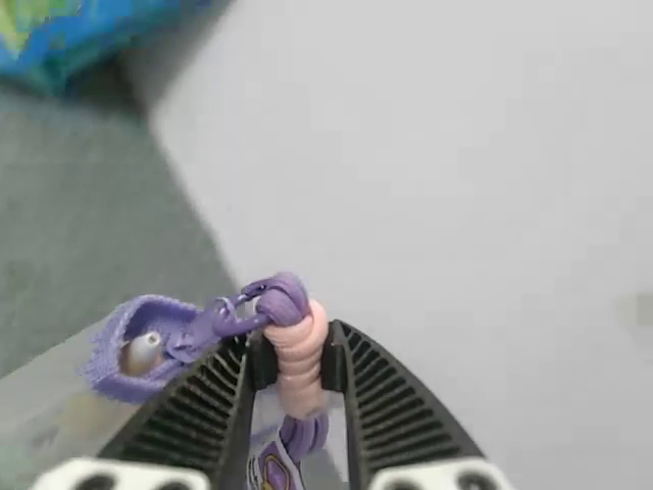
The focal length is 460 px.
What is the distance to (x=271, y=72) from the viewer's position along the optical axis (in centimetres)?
47.6

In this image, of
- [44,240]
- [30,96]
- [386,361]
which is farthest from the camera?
[30,96]

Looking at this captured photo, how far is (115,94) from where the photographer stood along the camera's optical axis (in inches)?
22.26

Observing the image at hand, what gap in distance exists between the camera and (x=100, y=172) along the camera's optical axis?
0.490 metres

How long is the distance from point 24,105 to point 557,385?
56.4 cm

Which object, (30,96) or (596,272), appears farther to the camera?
(30,96)

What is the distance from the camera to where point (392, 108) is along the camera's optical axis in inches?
16.52

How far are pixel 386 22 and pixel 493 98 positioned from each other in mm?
120

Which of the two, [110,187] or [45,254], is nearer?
[45,254]

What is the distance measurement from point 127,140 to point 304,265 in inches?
10.28

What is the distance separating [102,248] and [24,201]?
0.075 meters

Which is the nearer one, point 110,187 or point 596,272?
point 596,272

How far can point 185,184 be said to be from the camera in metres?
0.558

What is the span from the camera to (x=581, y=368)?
1.216ft

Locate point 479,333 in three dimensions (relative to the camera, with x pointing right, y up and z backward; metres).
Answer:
(0.126, -0.077, -0.406)

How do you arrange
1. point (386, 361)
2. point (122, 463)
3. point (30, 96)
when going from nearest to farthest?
point (122, 463) < point (386, 361) < point (30, 96)

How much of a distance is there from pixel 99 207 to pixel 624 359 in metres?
0.490

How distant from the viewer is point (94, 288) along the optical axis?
16.52 inches

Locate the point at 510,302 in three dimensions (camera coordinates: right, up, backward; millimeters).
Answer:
(147, -48, -390)

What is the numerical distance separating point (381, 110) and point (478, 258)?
0.526 feet

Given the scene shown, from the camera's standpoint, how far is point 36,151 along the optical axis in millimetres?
447

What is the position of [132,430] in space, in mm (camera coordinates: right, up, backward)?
(-36, -32, -81)

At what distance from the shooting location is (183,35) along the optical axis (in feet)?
1.723
